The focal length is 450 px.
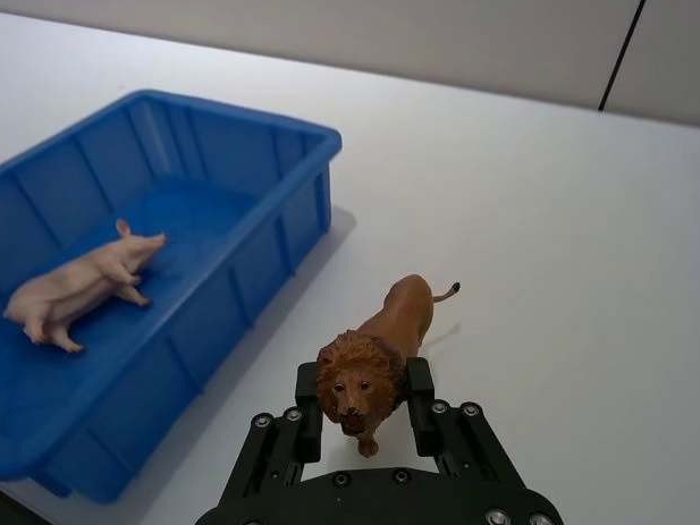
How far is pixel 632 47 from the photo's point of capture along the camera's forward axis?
40.5 centimetres

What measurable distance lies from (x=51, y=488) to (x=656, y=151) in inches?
19.03

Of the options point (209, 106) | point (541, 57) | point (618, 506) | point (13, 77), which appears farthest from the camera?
point (13, 77)

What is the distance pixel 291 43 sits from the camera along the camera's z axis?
1.795ft

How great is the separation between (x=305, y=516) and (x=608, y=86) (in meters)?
0.485

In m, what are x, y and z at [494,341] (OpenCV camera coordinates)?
(0.082, 0.045, 0.254)

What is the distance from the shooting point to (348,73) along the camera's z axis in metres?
0.522

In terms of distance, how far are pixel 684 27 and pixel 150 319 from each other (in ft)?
1.563

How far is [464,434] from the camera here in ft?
0.456

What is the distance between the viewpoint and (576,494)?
19.6 centimetres

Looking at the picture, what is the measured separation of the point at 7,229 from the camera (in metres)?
0.272

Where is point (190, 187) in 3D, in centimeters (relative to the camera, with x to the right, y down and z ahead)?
(-12.9, -6.1, 36.1)

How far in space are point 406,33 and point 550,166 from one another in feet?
0.743

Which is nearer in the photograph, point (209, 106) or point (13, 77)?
point (209, 106)

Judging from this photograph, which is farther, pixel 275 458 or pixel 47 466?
pixel 47 466

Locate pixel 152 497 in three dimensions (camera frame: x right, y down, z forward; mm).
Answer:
(-89, 106, 200)

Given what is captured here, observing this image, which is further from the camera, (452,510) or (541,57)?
(541,57)

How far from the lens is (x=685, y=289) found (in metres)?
0.276

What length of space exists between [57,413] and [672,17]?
51.4 centimetres

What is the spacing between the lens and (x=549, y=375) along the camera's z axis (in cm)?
23.7

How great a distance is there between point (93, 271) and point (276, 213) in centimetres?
11.6

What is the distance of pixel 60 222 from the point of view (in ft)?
0.988

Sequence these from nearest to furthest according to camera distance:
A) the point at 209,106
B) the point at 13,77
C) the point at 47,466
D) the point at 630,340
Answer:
the point at 47,466 < the point at 630,340 < the point at 209,106 < the point at 13,77
